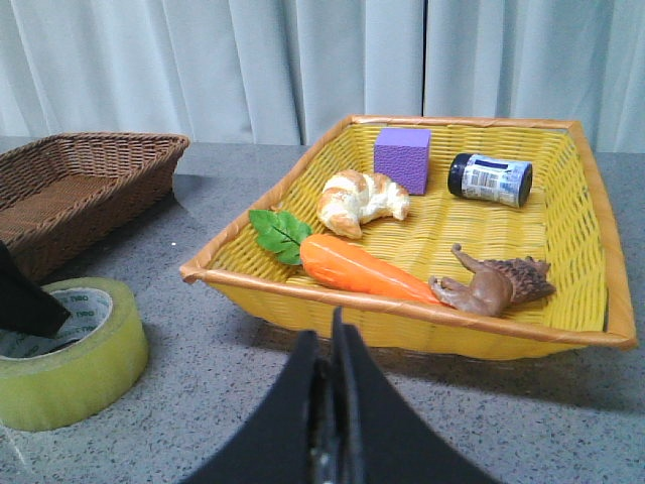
Query: Depth to the point at (391, 295), please.
Result: 15.0 inches.
Query: Is the point at (549, 183) out past 40 inches from the camera? (yes/no)
Result: No.
Query: What distance separates the point at (313, 18) from the camera?
Result: 28.0 inches.
